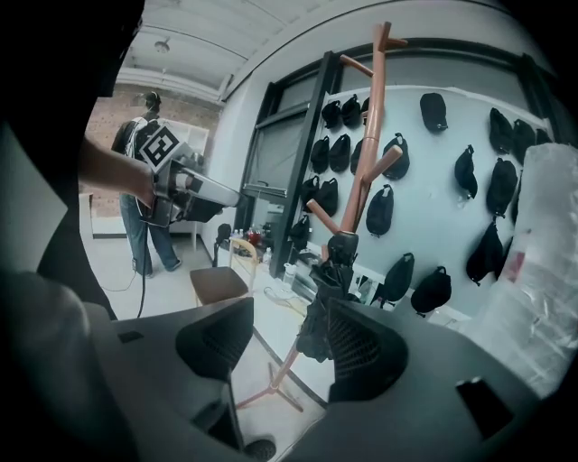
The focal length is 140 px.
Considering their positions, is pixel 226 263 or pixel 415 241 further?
pixel 226 263

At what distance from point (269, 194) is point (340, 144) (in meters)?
0.779

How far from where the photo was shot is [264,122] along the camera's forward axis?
1.338 metres

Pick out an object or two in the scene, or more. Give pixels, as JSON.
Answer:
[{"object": "person", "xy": [144, 195]}, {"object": "umbrella", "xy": [324, 306]}]

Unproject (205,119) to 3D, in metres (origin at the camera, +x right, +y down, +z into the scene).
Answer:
(-1.522, -2.034, 1.840)

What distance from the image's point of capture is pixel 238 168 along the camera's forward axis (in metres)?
1.582

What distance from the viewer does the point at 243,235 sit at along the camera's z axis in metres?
1.530

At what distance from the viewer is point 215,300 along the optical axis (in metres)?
0.725

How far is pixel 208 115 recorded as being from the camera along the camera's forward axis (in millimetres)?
1836

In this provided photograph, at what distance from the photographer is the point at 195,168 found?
206mm

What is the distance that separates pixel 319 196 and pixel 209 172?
201.5cm

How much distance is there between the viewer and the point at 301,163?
92.3 centimetres

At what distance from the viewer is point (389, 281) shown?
0.571m

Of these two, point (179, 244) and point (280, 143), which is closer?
point (280, 143)

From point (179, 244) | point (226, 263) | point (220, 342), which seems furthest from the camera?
point (179, 244)

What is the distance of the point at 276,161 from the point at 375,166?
1.218 meters

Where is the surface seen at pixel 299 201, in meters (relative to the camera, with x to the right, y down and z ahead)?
(0.079, -0.225, 1.028)

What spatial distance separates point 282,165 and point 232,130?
89.7 cm
